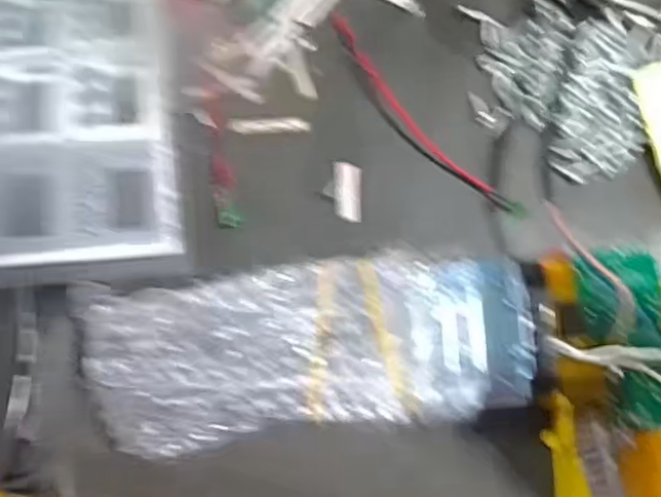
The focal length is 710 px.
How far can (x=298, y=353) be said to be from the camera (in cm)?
29.1

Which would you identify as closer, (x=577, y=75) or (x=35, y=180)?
(x=35, y=180)

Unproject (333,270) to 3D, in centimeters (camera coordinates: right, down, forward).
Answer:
(0.2, 0.9, 29.5)

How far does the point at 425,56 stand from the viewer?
33.0 cm

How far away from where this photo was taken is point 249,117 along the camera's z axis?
0.323 m

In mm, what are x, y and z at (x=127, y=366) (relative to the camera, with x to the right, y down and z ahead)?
(-82, 48, 302)

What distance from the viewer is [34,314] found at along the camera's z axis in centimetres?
31.9

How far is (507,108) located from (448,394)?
0.444ft

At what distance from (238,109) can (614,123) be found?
0.172 m

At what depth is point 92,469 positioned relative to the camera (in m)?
0.306

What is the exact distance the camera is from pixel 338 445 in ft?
1.001

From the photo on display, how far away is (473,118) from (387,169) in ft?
0.155

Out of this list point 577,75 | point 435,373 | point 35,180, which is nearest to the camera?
point 35,180

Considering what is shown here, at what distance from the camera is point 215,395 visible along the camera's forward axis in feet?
0.952

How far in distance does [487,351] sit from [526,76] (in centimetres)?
13.2

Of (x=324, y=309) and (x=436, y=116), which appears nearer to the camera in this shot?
(x=324, y=309)

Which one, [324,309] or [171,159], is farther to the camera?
[324,309]

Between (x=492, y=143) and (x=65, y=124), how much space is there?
178 mm

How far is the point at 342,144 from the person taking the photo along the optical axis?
0.323m

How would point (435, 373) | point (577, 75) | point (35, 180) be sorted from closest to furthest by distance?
point (35, 180)
point (435, 373)
point (577, 75)

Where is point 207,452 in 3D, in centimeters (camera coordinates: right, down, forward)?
(-4.9, 8.3, 29.9)

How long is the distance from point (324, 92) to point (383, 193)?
5.4 centimetres

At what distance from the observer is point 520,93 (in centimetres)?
32.2
